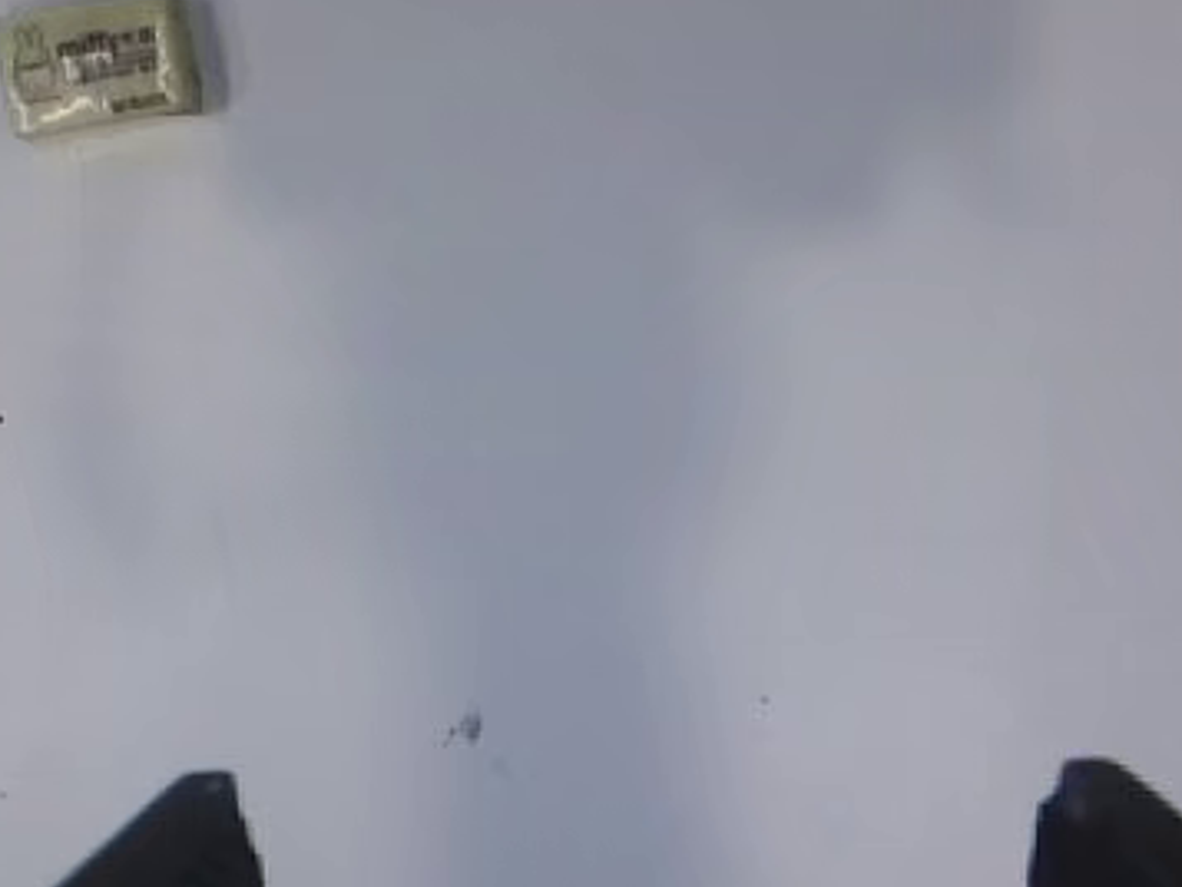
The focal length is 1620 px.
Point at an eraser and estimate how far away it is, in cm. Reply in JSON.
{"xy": [97, 64], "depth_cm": 28.9}
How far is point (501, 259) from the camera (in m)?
0.299
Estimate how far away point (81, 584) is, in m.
0.316
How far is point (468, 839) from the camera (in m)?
0.316
